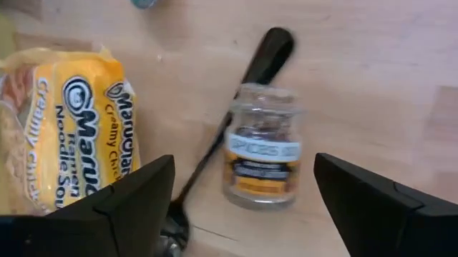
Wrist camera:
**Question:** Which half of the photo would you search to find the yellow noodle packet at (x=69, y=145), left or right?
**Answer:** left

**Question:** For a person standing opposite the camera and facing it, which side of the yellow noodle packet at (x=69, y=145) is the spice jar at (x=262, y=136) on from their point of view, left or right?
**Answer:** left

